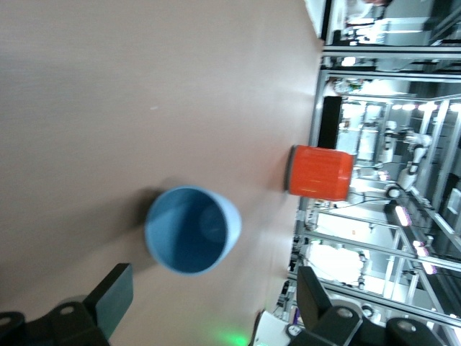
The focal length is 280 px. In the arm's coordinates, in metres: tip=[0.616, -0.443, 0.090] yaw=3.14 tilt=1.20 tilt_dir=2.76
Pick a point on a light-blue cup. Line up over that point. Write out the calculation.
Light-blue cup: at (192, 223)
Where the gripper would land: (89, 242)
Offset right in the image: about 0.115 m
Offset up in the image: about -0.056 m, after correcting for the viewing angle (in raw pixels, the point is above the landing spot)
Image right, in the arm's axes = (cos(yaw), sin(yaw)) = (cos(3.14), sin(3.14)) = (-1.000, 0.002)
Image up, in the arm's axes = (-sin(yaw), cos(yaw)) = (-0.002, -1.000)
Move = offset right * image right + offset up * image up = 0.115 * (-1.000, 0.002) + (-0.056) * (-0.002, -1.000) = (-0.115, 0.056) m
Target = tip + move = (0.616, -0.443) + (-0.115, 0.056) = (0.501, -0.387) m
Distance to move = sqrt((-0.115)^2 + 0.056^2) = 0.128 m
Lined up to begin with (within 0.02 m)? 0.128 >= 0.02, so no
